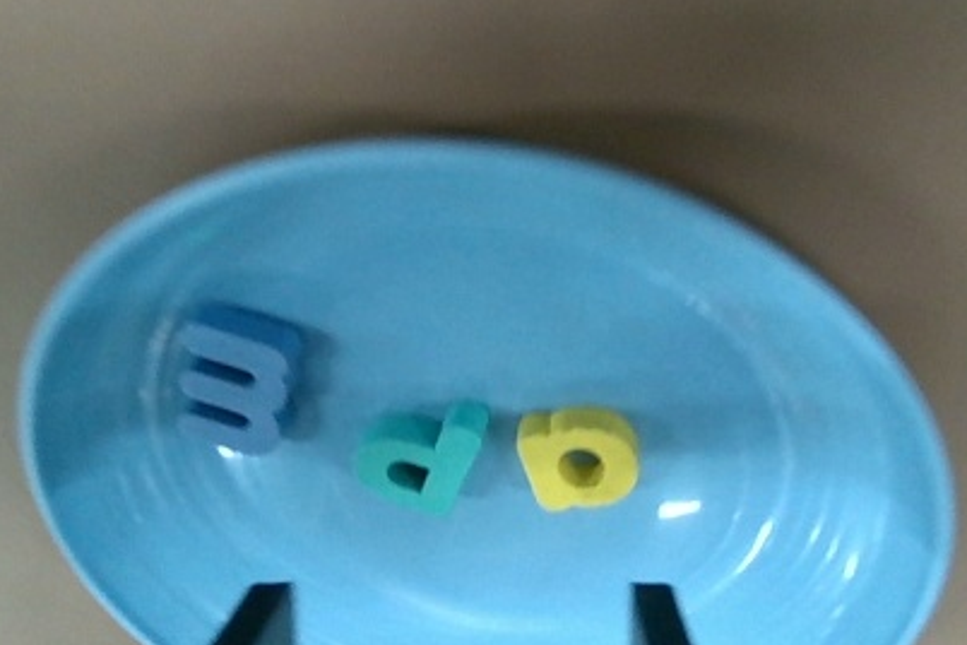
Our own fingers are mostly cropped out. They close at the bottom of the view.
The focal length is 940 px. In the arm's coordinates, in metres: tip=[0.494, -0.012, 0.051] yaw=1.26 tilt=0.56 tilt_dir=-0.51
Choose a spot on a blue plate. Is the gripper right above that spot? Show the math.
Blue plate: at (508, 277)
Where the gripper would land: (500, 421)
Gap right in the image ≈ 0.003 m
Gap up in the image ≈ 0.038 m
Image right, in the arm's axes = (cos(yaw), sin(yaw)) = (cos(1.26), sin(1.26)) = (0.306, 0.952)
Image up, in the arm's axes = (-sin(yaw), cos(yaw)) = (-0.952, 0.306)
Move = gap right × image right + gap up × image up = 0.003 × (0.306, 0.952) + 0.038 × (-0.952, 0.306) = (-0.035, 0.014) m
Goal = tip + move = (0.494, -0.012) + (-0.035, 0.014) = (0.459, 0.002) m
Distance to move = √((-0.035)² + 0.014²) = 0.038 m
Lined up (within 0.02 m)? 0.038 ≥ 0.02, so no
